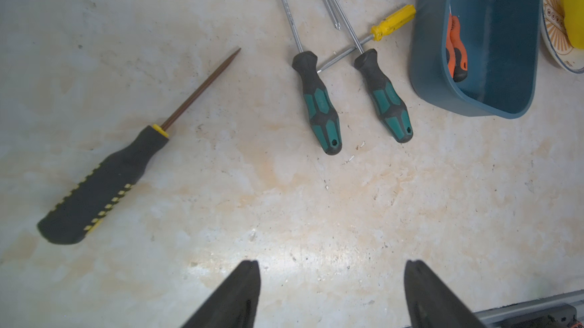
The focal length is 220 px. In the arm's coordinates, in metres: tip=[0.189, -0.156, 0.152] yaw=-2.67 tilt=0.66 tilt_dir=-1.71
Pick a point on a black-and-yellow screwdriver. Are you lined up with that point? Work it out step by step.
Black-and-yellow screwdriver: pixel (101, 183)
Spot straight below the gripper: (268, 200)
Gap right in the image ≈ -0.121 m
Gap up in the image ≈ 0.025 m
Image right, in the arm's axes = (cos(yaw), sin(yaw)) = (cos(-2.67), sin(-2.67)) = (-0.891, -0.454)
Image up, in the arm's axes = (-sin(yaw), cos(yaw)) = (0.454, -0.891)
Move = gap right × image right + gap up × image up = -0.121 × (-0.891, -0.454) + 0.025 × (0.454, -0.891) = (0.119, 0.033) m
Goal = tip + move = (0.189, -0.156) + (0.119, 0.033) = (0.308, -0.123) m
Length of the move = √(0.119² + 0.033²) = 0.123 m
Lined up (within 0.02 m)? 0.123 ≥ 0.02, so no
